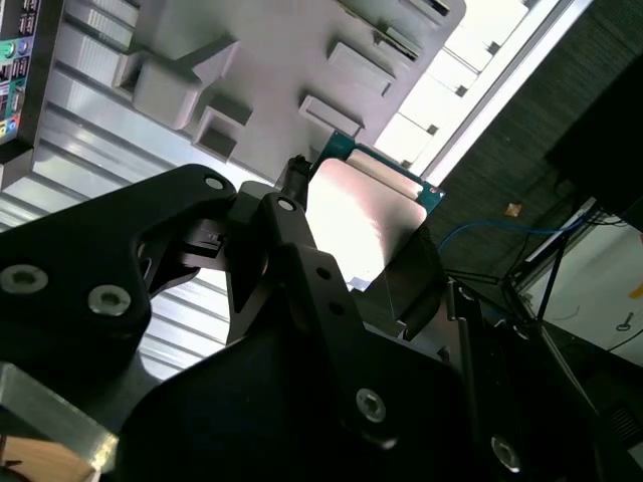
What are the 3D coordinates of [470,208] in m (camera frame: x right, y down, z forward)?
(0.497, -0.099, 1.312)

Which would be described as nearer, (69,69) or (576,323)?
(69,69)

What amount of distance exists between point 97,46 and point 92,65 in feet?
0.06

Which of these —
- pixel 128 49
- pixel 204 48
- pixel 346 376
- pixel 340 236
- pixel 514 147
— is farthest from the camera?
pixel 514 147

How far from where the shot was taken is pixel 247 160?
368mm

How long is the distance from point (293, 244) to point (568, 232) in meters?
1.21

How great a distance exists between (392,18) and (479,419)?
30.7cm

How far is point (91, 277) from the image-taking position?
0.07 meters

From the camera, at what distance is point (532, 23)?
0.31m

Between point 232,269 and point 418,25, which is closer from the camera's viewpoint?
point 232,269

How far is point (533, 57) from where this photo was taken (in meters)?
0.32

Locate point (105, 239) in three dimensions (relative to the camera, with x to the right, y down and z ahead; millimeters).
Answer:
(-40, 0, 74)

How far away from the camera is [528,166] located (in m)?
1.22

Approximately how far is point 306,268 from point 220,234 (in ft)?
0.11

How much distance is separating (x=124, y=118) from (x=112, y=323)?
1.132 feet

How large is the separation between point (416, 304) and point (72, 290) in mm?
106

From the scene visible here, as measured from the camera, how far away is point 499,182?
1257 millimetres

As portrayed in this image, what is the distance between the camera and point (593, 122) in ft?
3.64

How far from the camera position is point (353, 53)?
30.6 centimetres

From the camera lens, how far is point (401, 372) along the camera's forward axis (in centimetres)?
8.0

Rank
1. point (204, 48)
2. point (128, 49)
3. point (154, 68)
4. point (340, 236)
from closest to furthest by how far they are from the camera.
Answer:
point (340, 236) < point (154, 68) < point (204, 48) < point (128, 49)

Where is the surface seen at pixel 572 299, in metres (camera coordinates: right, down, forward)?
(0.858, 0.209, 1.342)
